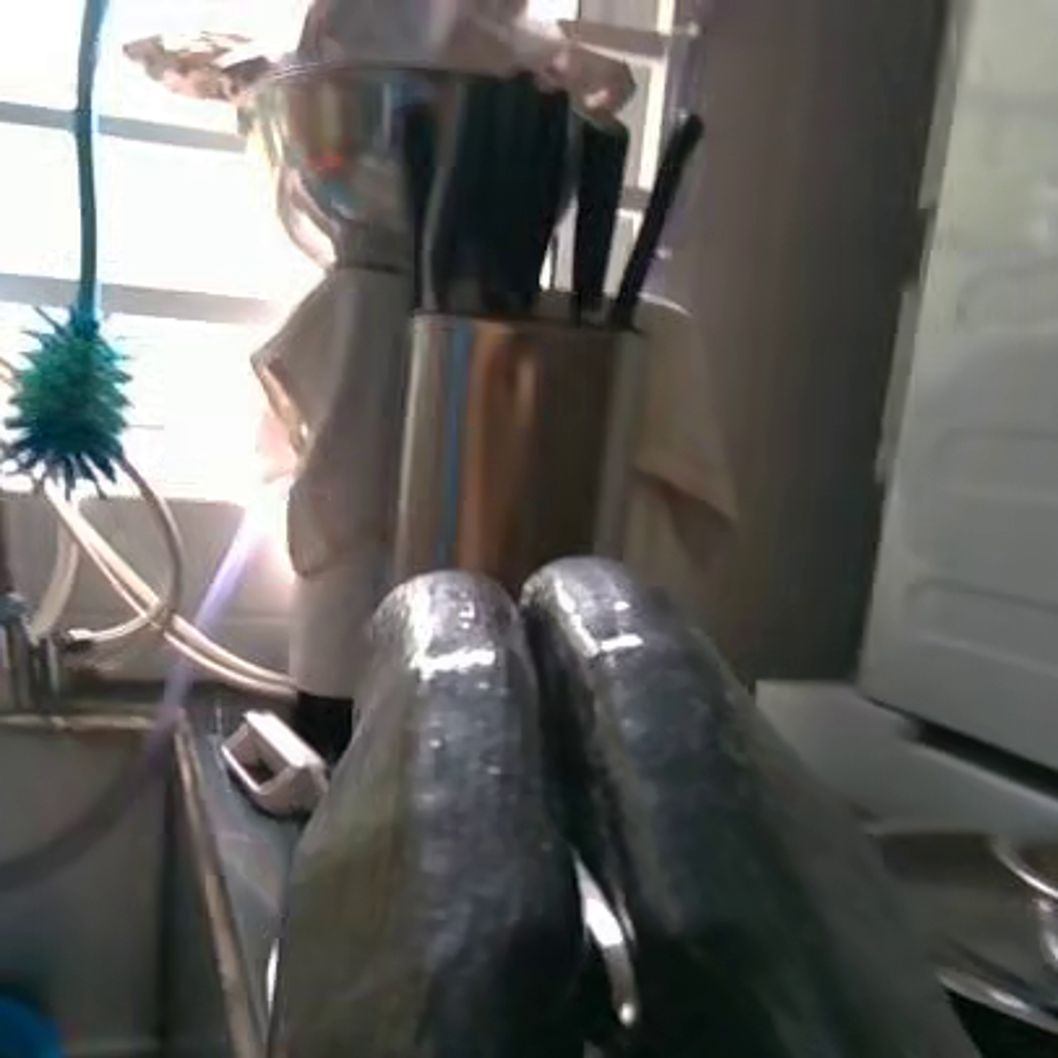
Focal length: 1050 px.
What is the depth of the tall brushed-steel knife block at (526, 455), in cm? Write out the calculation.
Real span: about 10.1 cm
Opposite edges: (405, 446), (628, 464)
Apparent span = sqrt((628 - 405)^2 + (464 - 446)^2) = 224 px
Distance = focal length * real span / apparent span = 1050 * 10.1 / 224 = 47.3 cm
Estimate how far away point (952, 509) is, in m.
0.558
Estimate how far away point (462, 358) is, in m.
0.462
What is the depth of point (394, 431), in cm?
52.2
